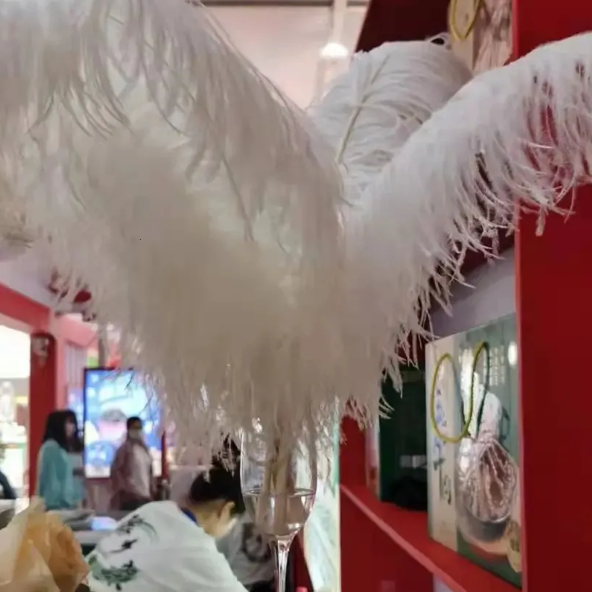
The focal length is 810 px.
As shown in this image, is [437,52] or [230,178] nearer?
[230,178]

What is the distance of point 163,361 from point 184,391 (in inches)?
1.1

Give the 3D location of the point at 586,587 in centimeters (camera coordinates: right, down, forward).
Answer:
(22, 22, 60)

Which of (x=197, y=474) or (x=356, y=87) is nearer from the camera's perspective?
(x=356, y=87)

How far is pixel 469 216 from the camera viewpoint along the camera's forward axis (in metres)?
0.59

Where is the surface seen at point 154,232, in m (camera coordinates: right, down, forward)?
(-0.10, -0.04, 0.55)

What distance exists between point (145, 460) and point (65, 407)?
3332mm

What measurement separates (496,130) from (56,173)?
12.1 inches

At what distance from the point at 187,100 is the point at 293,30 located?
249 cm

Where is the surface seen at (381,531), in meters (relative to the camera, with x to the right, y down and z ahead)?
(0.18, 0.48, 1.64)

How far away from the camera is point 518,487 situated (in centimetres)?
77

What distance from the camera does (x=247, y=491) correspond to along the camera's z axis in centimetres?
69

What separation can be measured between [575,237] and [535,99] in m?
0.13

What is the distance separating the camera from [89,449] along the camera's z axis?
6.95 metres

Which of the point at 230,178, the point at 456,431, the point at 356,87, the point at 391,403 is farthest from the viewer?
the point at 391,403

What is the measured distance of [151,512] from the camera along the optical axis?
2.04 metres

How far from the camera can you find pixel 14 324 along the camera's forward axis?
20.5 ft

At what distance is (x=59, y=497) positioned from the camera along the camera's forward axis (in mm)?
5235

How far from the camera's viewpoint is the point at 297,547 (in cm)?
352

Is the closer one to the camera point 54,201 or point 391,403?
point 54,201

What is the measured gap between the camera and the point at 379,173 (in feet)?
2.21

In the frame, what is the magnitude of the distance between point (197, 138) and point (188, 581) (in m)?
1.61

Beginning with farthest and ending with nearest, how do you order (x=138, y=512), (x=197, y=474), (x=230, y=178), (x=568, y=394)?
(x=197, y=474) > (x=138, y=512) > (x=568, y=394) > (x=230, y=178)
